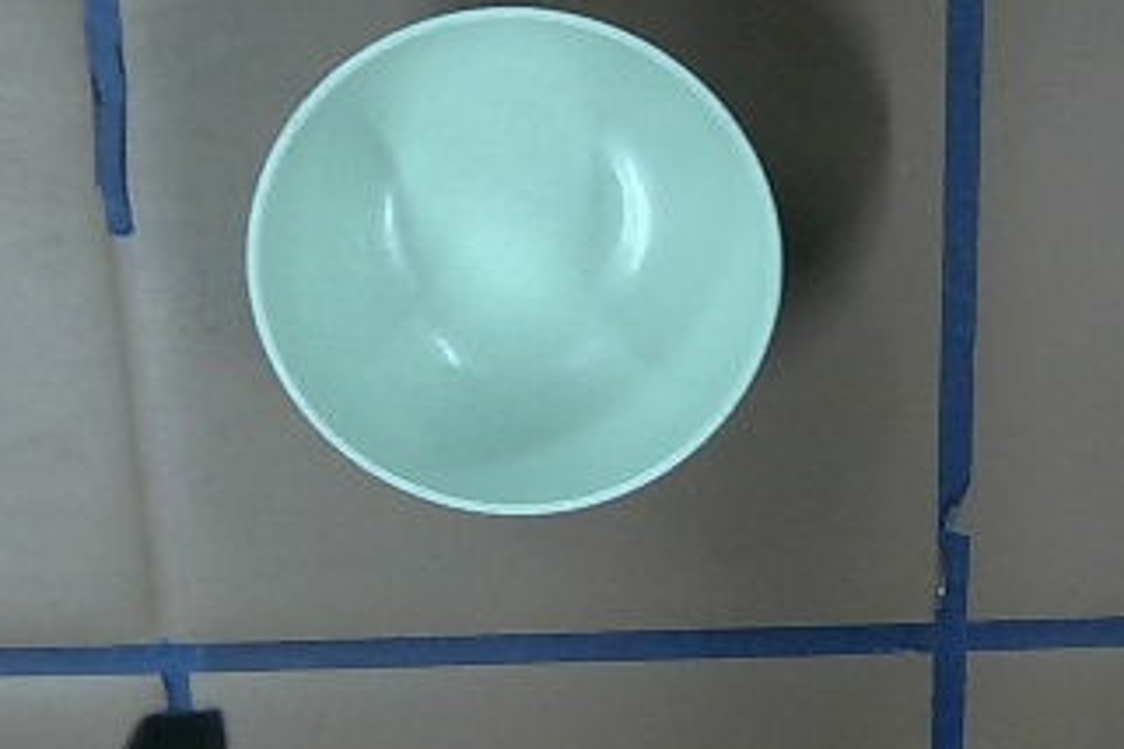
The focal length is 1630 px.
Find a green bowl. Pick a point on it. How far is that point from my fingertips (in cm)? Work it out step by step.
Where the fingertips would meet: pixel (715, 743), depth ≈ 16.0 cm
Green bowl: pixel (512, 243), depth ≈ 45.4 cm
Ahead = object depth − fingertip depth = 45.4 − 16.0 = 29.4 cm
Right of the fingertips ≈ -3.5 cm
Down from the fingertips ≈ -3.4 cm
Straight-line distance = √(ahead² + right² + down²) = √(29.4² + (-3.5)² + (-3.4)²) = 29.8 cm
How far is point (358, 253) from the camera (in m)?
0.443
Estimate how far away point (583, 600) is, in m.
0.490
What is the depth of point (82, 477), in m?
0.484
